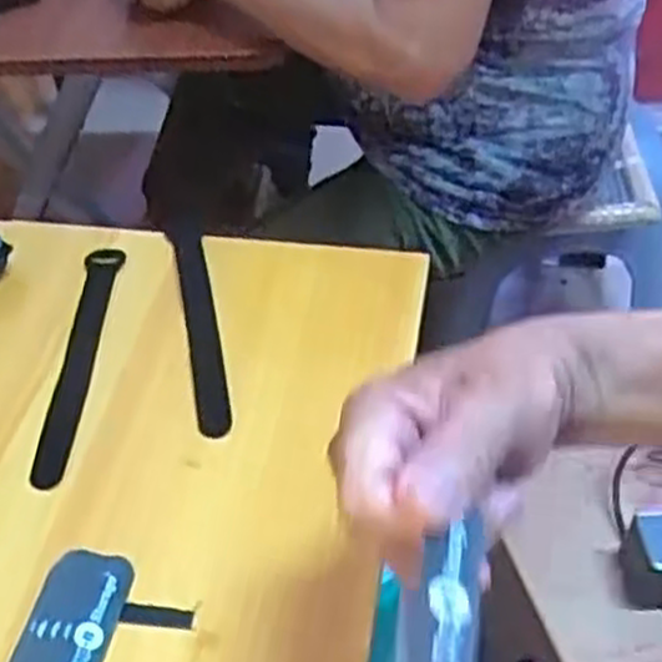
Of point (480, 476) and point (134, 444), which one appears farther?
point (134, 444)

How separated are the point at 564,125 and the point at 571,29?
7.9cm

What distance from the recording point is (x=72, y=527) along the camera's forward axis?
1.574ft

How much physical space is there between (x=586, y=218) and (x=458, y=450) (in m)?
0.688

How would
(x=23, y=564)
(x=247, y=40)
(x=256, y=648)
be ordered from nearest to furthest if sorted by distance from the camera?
(x=256, y=648) < (x=23, y=564) < (x=247, y=40)

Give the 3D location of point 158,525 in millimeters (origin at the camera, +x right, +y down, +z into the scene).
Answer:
(-88, 99, 476)

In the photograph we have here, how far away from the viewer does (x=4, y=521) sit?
48.2 centimetres

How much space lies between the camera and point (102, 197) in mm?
1663

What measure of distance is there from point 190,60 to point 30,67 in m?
0.145

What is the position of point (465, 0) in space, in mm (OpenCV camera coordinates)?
(92, -229, 683)

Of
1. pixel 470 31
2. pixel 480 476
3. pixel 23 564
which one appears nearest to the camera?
pixel 480 476

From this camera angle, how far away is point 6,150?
3.136 feet

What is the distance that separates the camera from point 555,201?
0.873 m

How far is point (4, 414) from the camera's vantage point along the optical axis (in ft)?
1.798

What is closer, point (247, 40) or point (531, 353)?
point (531, 353)

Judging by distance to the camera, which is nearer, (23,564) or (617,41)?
(23,564)

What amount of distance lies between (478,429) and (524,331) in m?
0.067

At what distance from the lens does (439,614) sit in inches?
11.17

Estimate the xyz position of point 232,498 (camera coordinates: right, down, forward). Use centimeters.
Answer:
(-5.1, 8.6, 48.4)

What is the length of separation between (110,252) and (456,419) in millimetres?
365

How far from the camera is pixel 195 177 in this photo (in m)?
1.298

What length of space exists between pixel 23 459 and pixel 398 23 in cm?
39.3

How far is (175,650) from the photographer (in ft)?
1.393
